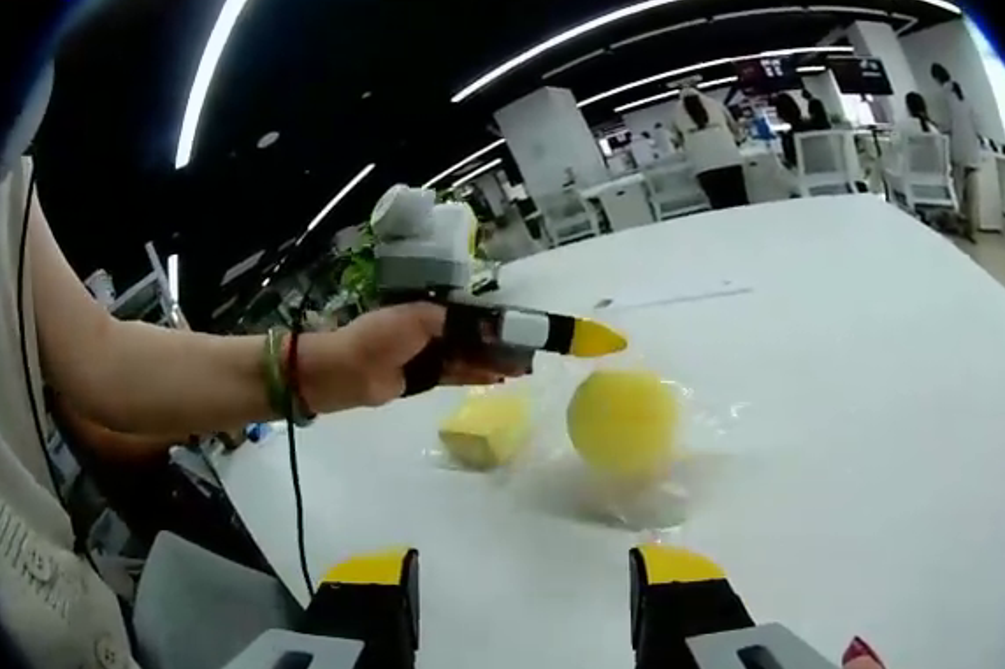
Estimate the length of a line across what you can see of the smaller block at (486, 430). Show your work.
Physical size: about 9.9 cm
Edges: (458, 459), (524, 393)
Size in pixels = sqrt((524 - 458)^2 + (459 - 393)^2) = 93 px
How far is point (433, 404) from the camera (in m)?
0.564
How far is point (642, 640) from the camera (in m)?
0.073
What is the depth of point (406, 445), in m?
0.488
